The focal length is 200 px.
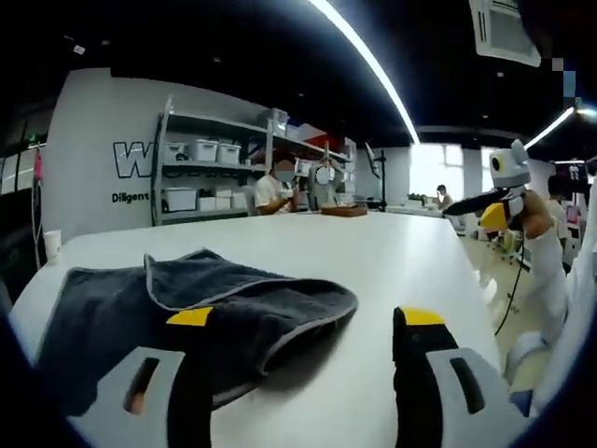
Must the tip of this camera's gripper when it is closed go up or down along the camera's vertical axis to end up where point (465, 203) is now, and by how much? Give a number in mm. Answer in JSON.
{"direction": "up", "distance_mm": 89}

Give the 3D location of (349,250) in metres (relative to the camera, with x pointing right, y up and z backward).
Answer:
(0.132, -0.077, -0.537)

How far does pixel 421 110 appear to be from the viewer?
3333mm

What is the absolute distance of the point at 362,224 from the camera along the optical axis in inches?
41.45

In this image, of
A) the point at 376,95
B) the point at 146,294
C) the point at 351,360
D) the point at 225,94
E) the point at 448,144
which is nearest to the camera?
the point at 351,360

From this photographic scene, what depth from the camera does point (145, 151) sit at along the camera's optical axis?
5.977 ft

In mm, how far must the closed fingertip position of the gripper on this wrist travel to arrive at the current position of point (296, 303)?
104

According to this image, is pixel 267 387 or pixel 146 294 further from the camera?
pixel 146 294

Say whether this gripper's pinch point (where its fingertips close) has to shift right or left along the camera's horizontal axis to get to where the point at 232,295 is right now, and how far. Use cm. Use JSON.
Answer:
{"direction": "left", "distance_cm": 8.0}

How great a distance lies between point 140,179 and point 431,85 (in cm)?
476.7

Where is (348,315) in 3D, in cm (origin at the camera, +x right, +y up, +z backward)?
(6.0, -11.9, -23.1)

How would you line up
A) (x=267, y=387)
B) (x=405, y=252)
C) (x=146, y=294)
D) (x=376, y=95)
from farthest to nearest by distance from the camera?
(x=376, y=95) → (x=405, y=252) → (x=146, y=294) → (x=267, y=387)

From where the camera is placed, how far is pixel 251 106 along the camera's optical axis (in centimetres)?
306.0

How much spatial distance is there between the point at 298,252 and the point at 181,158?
2005 mm

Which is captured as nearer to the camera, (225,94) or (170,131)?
(170,131)

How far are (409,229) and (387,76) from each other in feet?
7.870

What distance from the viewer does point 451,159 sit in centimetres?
442.1

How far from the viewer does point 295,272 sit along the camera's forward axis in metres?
0.378

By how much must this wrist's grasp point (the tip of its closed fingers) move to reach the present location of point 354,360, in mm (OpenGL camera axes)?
(52, -80, -25)

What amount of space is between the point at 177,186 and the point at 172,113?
3.489 ft

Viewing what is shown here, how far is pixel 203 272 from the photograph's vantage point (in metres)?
0.243

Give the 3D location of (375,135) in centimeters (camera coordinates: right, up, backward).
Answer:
(218.1, 259.3, -515.8)

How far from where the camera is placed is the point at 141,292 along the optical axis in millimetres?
208

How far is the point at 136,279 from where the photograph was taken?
0.790 feet

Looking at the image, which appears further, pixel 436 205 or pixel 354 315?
pixel 436 205

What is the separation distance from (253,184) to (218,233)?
2768 millimetres

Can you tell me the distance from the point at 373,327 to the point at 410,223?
44.54 inches
